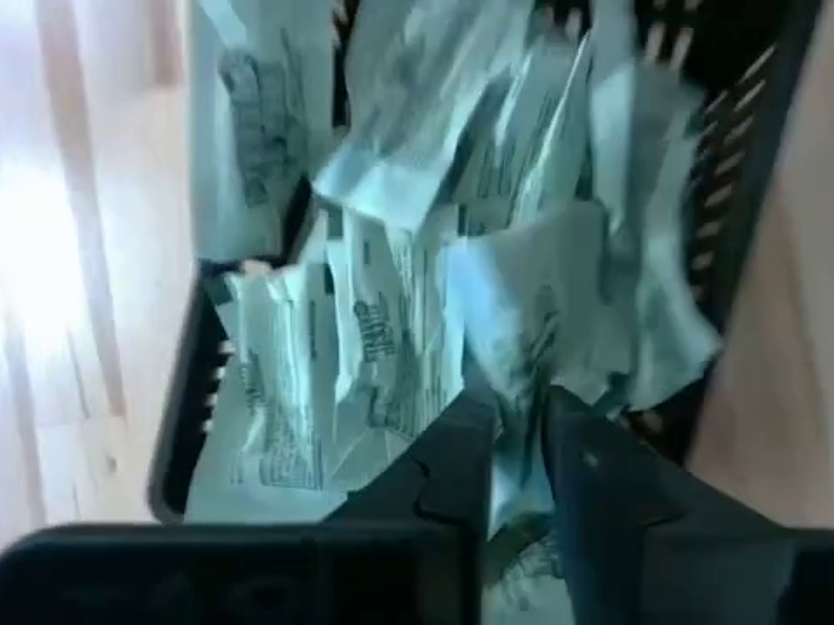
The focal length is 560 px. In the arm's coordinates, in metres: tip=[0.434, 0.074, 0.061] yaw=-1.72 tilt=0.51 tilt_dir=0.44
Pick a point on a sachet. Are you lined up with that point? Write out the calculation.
Sachet: at (523, 330)
Spot straight below the gripper: (523, 415)
Gap right in the image ≈ 0.002 m
Gap up in the image ≈ 0.016 m
Image right, in the arm's axes = (cos(yaw), sin(yaw)) = (cos(-1.72), sin(-1.72)) = (-0.149, -0.989)
Image up, in the arm's axes = (-sin(yaw), cos(yaw)) = (0.989, -0.149)
Move = gap right · image right + gap up · image up = 0.002 · (-0.149, -0.989) + 0.016 · (0.989, -0.149) = (0.016, -0.004) m
Target = tip + move = (0.434, 0.074) + (0.016, -0.004) = (0.450, 0.070) m
Length of the move = √(0.016² + (-0.004)²) = 0.016 m
Lined up (within 0.02 m)? 0.016 < 0.02, so yes
